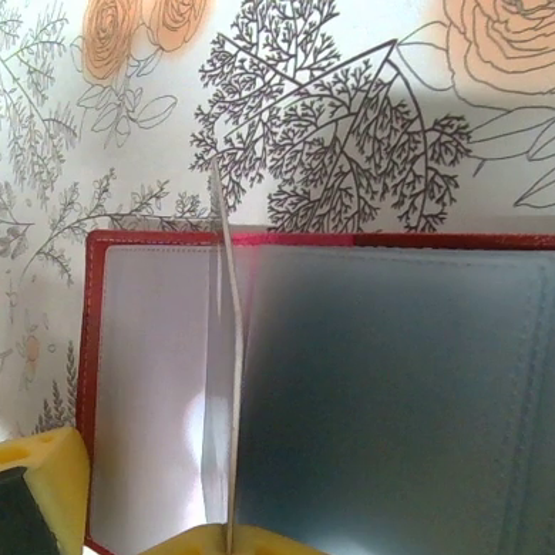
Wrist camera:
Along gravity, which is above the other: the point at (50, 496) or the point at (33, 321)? The one that's higher is the point at (50, 496).
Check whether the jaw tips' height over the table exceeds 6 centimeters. No
